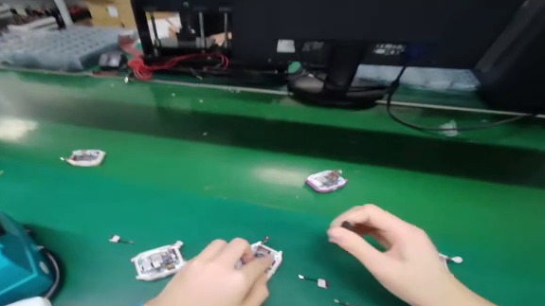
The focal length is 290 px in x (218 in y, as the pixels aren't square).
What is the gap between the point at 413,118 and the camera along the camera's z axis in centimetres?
61.0

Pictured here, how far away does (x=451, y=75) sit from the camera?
2.368 feet

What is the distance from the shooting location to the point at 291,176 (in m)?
0.440

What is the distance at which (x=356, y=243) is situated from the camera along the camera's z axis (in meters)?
0.244

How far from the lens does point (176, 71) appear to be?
2.186ft

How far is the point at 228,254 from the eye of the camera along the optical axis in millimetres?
247

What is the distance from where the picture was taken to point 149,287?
0.256 m

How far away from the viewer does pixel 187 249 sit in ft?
0.967

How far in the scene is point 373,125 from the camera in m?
0.607
